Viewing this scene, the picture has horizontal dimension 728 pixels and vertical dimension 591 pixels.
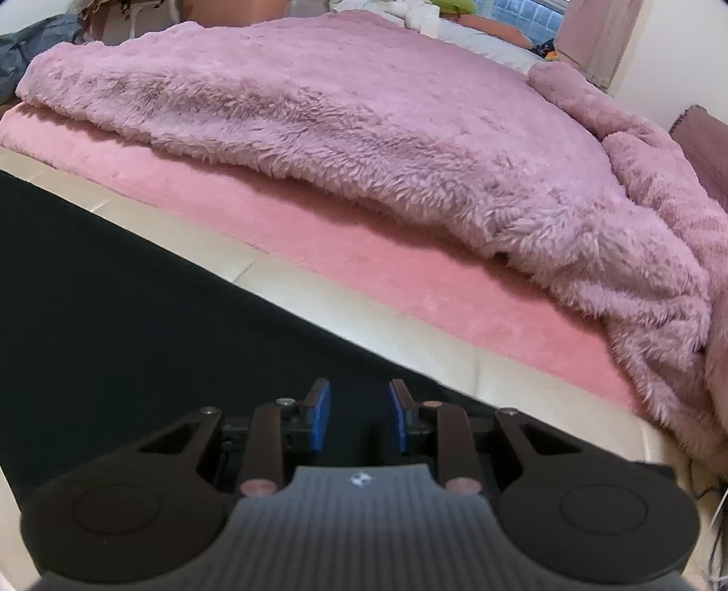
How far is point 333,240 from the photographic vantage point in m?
0.305

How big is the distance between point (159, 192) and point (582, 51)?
80.61 inches

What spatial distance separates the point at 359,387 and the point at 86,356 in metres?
0.190

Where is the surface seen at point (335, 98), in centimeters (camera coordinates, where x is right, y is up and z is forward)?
(-2.7, 19.1, 29.8)

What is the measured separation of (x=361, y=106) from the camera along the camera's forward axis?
0.298 metres

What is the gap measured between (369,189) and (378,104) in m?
0.101

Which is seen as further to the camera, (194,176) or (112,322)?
(194,176)

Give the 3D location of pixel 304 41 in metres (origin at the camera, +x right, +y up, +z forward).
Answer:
(-0.146, 0.626, 0.680)

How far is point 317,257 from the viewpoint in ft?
0.974

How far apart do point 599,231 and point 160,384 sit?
14.35 inches

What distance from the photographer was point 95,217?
0.863 feet

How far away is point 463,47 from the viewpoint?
1.430 meters

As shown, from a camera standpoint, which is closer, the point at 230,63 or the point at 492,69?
the point at 230,63

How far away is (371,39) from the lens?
3.090 ft

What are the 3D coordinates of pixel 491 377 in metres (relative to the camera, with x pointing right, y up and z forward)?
(0.097, -0.062, 0.247)

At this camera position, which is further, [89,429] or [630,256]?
[630,256]

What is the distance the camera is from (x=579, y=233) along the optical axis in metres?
0.263

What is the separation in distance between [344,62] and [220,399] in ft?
1.991

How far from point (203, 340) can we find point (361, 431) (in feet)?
0.386

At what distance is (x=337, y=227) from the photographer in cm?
31.1

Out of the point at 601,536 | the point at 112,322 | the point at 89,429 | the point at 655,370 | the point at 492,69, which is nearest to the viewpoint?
the point at 601,536

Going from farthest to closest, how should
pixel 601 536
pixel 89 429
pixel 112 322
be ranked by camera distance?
pixel 112 322 > pixel 89 429 > pixel 601 536

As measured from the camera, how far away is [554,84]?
3.520ft
